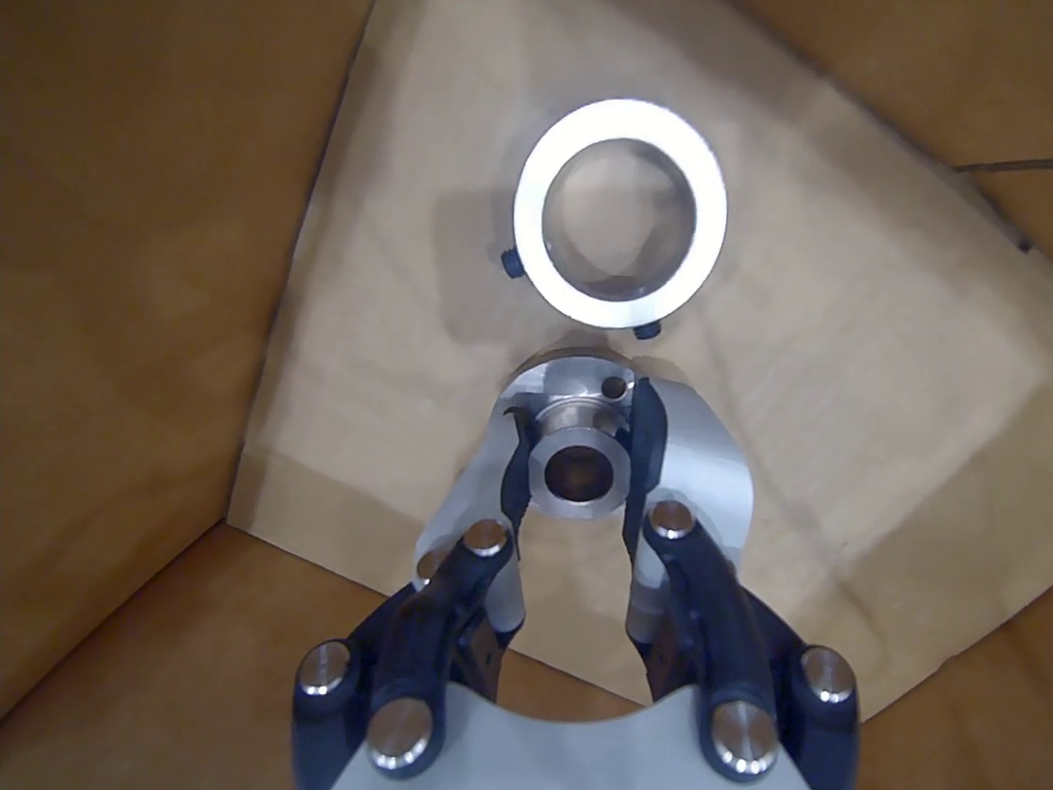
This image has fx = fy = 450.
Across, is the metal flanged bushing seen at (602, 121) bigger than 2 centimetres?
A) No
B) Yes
B) Yes
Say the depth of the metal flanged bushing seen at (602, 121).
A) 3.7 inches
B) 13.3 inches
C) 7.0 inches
A) 3.7 inches
